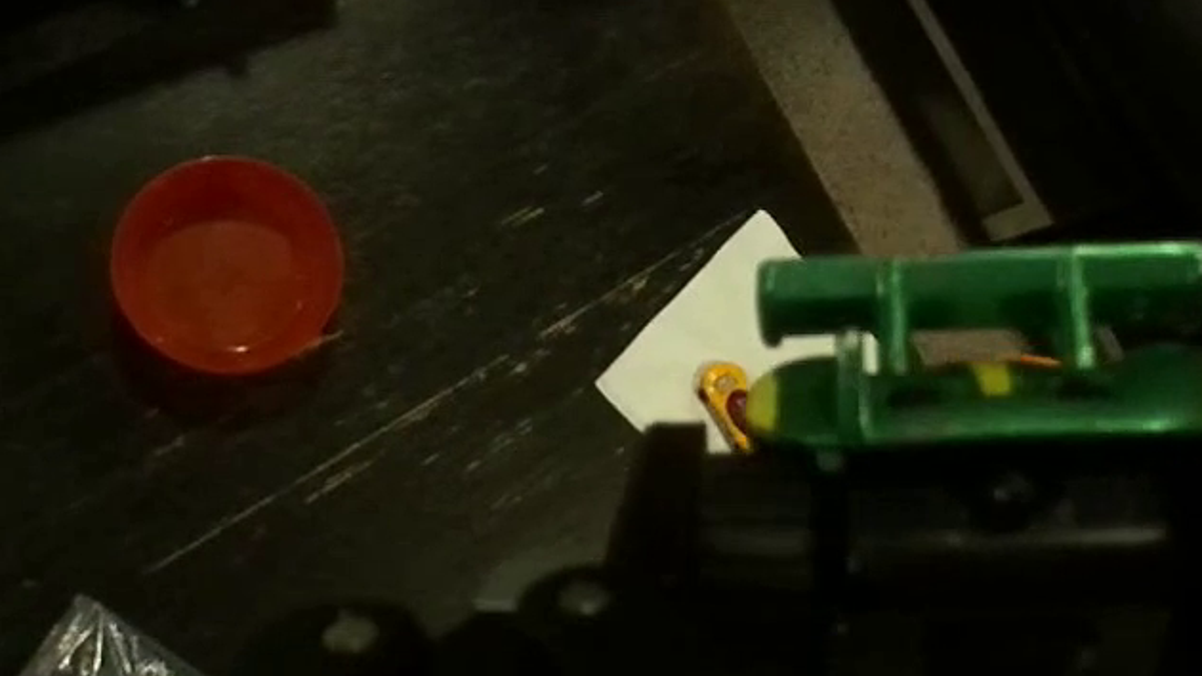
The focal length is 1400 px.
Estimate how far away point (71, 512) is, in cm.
77.3
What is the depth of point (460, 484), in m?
0.855
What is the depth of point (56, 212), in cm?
78.8
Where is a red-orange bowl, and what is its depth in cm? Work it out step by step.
Pixel: (226, 266)
Edges: (227, 155), (227, 379)
Size in pixels = 379 - 155 = 224 px
Actual size ≈ 12.7 cm
Depth = focal length × actual size / size in pixels = 1400 × 12.7 / 224 = 79.4 cm
